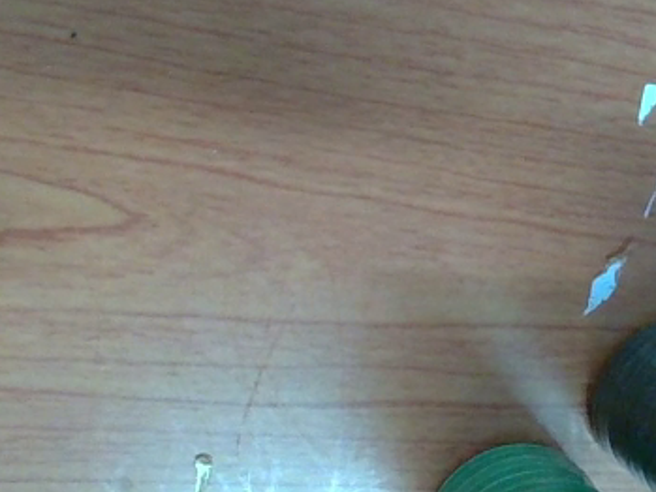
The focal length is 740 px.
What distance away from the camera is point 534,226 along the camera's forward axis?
0.151 metres

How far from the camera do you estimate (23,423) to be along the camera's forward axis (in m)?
0.135

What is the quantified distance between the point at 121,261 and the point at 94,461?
40mm

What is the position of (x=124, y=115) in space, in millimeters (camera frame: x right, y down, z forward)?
(-36, -23, 128)

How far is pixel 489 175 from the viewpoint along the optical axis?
5.77 inches

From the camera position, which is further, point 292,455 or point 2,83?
point 292,455

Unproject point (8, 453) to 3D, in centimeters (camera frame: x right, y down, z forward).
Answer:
(-6.1, 4.0, 13.6)

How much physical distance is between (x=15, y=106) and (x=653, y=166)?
0.409 ft

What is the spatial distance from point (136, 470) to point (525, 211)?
0.093 m

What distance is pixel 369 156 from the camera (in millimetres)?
140

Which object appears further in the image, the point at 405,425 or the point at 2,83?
the point at 405,425

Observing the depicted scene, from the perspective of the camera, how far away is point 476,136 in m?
0.144

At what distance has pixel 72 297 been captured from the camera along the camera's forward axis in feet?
0.435

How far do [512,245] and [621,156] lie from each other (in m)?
0.029

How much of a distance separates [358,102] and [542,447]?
0.084m

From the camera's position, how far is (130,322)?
0.447 ft

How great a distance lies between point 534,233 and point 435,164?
0.027 metres

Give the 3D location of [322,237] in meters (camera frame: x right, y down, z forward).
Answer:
(-0.001, -0.002, 0.141)

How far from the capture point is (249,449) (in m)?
0.147

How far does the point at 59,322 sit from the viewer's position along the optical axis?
133 millimetres
